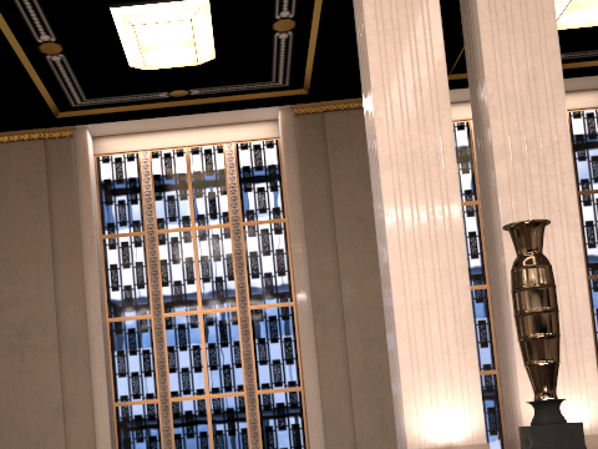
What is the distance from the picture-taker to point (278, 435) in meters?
16.9

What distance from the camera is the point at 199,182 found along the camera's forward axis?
57.8 ft

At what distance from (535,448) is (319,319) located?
27.8 feet

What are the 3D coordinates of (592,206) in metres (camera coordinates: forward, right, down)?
(17.78, 4.57, -0.25)

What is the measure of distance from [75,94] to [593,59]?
25.3ft

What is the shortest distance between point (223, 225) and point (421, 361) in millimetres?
8060

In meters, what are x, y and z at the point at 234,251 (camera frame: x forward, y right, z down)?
(17.40, -1.02, 0.43)

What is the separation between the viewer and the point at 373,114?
10.3m

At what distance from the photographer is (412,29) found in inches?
411

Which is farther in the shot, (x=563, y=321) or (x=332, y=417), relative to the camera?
(x=332, y=417)

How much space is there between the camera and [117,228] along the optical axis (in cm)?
1743

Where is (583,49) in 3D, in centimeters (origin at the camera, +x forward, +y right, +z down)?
(1666, 408, -249)

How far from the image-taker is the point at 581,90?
18.1 m

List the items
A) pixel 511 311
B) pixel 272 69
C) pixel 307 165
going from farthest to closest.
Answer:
1. pixel 307 165
2. pixel 272 69
3. pixel 511 311

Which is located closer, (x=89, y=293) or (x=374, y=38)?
(x=374, y=38)

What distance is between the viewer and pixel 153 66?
14730mm

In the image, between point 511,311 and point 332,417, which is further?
point 332,417

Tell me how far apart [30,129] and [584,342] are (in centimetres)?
999

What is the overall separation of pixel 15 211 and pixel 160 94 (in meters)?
2.88

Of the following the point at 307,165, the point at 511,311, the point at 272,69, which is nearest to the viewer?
the point at 511,311

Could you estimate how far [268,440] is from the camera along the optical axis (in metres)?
16.9

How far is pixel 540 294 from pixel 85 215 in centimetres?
979

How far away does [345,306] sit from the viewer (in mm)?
16658
